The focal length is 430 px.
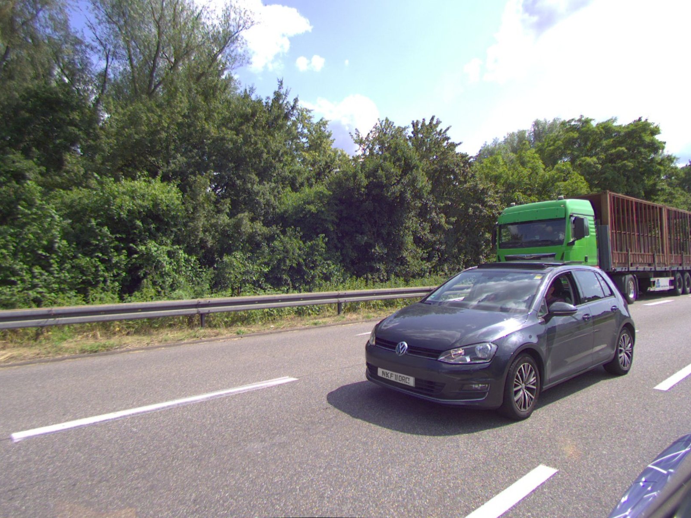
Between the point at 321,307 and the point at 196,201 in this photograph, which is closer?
the point at 321,307

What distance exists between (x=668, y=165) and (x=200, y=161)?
41.0 metres

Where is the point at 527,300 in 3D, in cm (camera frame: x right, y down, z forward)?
(235, 52, 575)

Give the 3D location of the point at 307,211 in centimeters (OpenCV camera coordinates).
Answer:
(-146, -174, 1632)

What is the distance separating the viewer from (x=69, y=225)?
11.3m

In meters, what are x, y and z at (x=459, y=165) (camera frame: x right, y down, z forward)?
(5.77, -4.60, 22.27)

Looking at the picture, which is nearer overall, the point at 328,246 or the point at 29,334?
the point at 29,334

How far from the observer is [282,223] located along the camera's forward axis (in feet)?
58.1

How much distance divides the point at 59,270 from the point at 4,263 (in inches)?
53.0

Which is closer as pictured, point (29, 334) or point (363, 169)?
point (29, 334)

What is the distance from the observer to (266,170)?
845 inches

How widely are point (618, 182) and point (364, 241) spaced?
95.4 feet

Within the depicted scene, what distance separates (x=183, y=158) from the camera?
1611 centimetres

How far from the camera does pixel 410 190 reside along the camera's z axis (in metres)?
17.7

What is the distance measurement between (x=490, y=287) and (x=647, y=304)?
1199 cm

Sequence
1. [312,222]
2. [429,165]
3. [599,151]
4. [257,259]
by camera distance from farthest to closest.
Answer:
[599,151]
[429,165]
[312,222]
[257,259]

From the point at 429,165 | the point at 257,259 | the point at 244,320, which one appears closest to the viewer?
the point at 244,320

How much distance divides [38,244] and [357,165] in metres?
10.5

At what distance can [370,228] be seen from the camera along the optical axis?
17.4 meters

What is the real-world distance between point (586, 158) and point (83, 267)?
38.2m

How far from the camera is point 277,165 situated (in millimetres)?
20511

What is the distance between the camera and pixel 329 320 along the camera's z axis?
436 inches

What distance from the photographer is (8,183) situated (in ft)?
50.9
